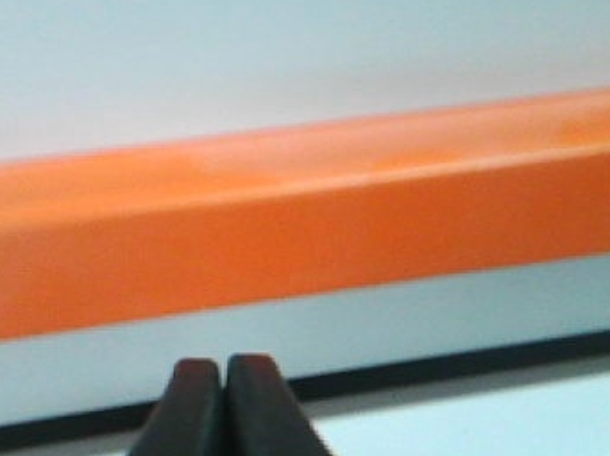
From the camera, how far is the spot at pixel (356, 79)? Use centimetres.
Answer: 17.1
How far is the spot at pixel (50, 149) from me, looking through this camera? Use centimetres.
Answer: 15.5
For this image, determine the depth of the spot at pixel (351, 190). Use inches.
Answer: 6.2
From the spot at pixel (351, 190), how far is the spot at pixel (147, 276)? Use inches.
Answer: 1.5
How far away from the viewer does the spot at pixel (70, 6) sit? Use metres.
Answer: 0.145
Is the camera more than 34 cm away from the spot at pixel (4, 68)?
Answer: no
